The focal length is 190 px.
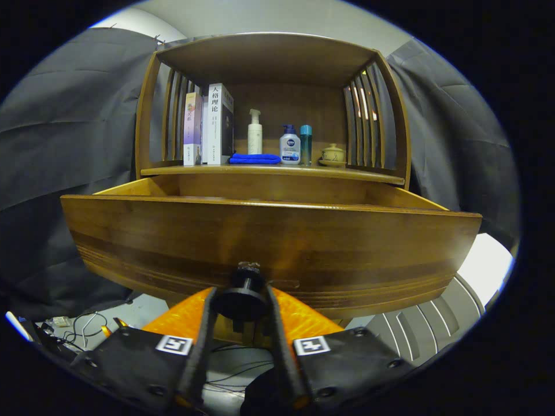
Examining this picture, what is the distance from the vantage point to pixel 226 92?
43.0 cm

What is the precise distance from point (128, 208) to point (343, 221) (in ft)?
0.58

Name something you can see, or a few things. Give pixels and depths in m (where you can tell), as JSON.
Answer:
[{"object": "folded blue cloth", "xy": [255, 158], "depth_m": 0.480}, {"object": "small lidded pot", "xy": [333, 155], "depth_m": 0.537}, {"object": "drawer knob", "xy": [244, 294]}, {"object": "white pump bottle", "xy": [255, 133], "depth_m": 0.513}]

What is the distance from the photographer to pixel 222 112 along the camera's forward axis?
1.395 feet

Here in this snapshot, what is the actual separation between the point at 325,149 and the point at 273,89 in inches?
12.76

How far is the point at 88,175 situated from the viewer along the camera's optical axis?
0.50m

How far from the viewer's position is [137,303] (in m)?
0.73

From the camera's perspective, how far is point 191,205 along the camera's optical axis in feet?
0.42

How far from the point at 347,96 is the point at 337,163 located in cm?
31.3

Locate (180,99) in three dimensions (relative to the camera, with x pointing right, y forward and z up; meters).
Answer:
(-0.262, 0.411, 0.374)

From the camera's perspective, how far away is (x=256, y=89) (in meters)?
0.56

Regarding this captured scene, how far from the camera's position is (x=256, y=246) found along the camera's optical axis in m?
0.14

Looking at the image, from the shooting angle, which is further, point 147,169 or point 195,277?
point 147,169

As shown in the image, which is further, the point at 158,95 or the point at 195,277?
the point at 158,95

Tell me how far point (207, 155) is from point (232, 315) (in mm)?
429

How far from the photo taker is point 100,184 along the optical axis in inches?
22.11

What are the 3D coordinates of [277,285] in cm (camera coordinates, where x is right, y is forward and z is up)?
(0.2, 15.0, -7.6)

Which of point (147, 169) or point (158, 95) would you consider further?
point (158, 95)
